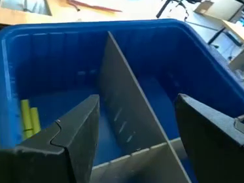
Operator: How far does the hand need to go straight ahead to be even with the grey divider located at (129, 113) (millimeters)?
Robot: Approximately 260 mm.
